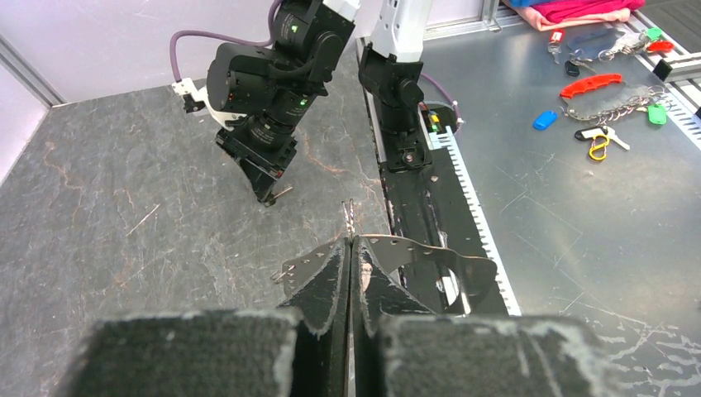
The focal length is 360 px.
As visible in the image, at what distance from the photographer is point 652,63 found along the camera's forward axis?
25.30 inches

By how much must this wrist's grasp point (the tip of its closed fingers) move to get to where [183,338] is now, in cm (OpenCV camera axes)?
(-1.4, -0.6, -11.7)

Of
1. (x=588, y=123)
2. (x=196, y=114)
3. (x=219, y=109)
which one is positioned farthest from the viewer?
(x=196, y=114)

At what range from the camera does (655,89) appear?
59.9 cm

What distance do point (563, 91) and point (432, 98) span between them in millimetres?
224

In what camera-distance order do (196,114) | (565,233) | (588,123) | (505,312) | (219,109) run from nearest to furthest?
(219,109), (505,312), (565,233), (588,123), (196,114)

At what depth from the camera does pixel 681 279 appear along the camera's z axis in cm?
41.7

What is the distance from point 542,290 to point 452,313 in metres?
0.113

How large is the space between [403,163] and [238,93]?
0.921ft

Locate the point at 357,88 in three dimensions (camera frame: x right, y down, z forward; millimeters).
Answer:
(3, -221, 707)

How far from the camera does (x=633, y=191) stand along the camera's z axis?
49.3cm

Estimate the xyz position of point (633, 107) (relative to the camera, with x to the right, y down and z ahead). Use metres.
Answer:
(0.455, -0.152, 0.580)

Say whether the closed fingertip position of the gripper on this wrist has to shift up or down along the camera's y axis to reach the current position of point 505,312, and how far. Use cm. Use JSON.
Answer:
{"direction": "down", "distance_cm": 11.4}

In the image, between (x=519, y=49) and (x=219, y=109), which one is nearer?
(x=219, y=109)

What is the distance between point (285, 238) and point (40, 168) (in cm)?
54.3

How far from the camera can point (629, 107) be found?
0.580 m

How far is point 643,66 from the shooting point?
641mm

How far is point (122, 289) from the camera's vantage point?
504 mm

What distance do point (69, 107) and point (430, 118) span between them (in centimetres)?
79.9

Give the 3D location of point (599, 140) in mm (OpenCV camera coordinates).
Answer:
(378, -92, 550)

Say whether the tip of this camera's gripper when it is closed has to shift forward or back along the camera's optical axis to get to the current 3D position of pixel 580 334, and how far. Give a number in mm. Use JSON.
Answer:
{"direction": "back", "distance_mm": 117}

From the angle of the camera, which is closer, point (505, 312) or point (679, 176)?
point (505, 312)

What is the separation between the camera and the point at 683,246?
43.9 centimetres

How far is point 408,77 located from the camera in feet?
1.663

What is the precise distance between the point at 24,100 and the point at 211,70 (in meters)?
0.699

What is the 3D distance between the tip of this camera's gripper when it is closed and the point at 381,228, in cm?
36.4

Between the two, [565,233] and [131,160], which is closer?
[565,233]
